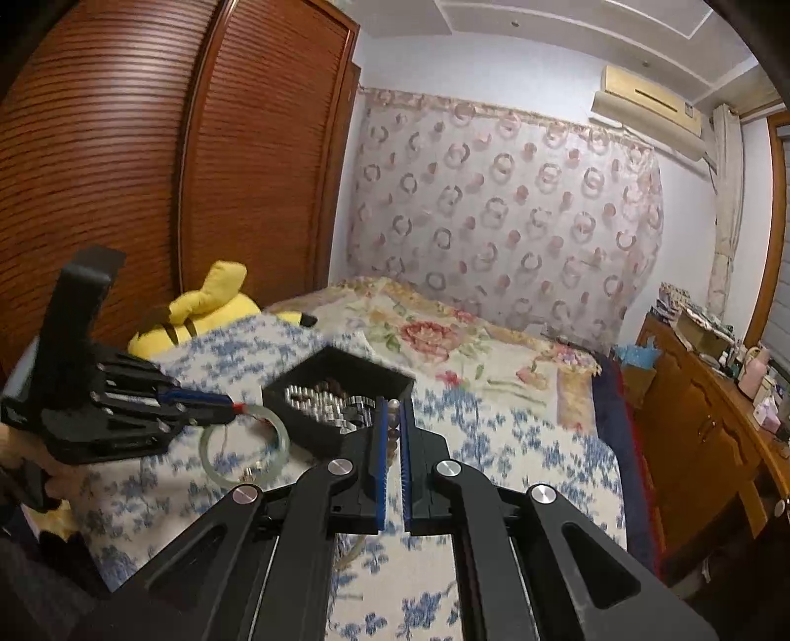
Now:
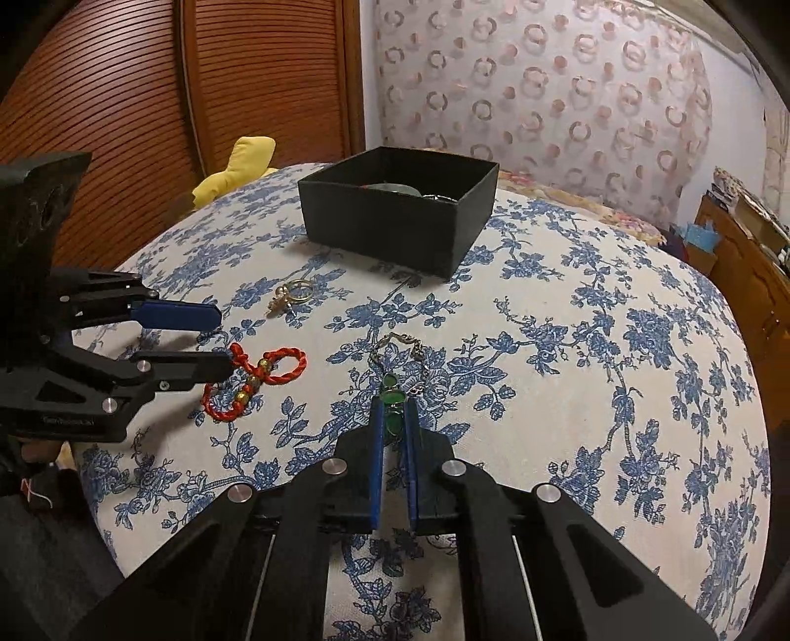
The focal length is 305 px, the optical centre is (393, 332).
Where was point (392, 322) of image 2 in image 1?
hidden
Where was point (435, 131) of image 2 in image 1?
[395, 255]
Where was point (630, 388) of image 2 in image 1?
hidden
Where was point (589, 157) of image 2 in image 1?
[537, 287]
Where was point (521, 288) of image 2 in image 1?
hidden
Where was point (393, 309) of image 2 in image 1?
hidden
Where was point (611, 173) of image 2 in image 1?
[557, 301]
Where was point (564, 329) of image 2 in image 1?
hidden
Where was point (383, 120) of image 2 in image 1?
[351, 236]
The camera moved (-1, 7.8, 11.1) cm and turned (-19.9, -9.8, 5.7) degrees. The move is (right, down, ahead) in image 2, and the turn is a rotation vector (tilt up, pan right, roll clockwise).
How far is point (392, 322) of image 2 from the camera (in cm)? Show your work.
Match in image 1: hidden, so can't triangulate
Depth by eye ≈ 17.8 cm
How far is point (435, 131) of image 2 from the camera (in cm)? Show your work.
Match in image 1: (395, 255)
Lens distortion: too large to triangulate
Depth by eye ≈ 179.6 cm
